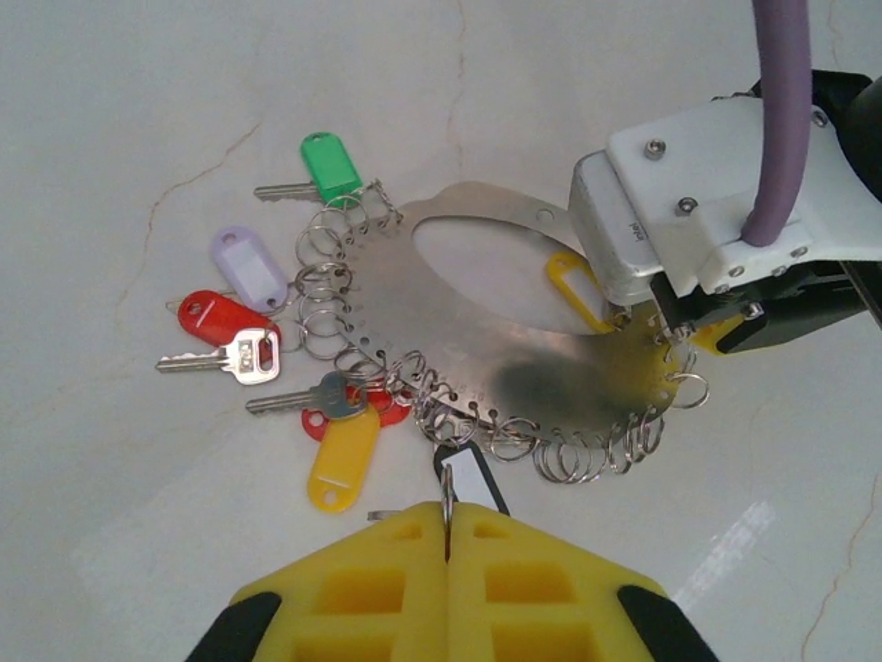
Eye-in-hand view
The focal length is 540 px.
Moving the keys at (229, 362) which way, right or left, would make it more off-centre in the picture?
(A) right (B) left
(B)

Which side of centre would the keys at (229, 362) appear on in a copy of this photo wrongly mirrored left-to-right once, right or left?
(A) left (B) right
(B)

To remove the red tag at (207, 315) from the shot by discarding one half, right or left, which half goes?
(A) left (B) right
(A)

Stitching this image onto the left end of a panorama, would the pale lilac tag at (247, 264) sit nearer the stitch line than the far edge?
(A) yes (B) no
(B)

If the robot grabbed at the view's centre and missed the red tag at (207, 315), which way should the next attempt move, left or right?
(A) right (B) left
(B)

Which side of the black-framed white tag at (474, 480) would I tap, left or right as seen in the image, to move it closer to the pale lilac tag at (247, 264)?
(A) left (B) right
(B)

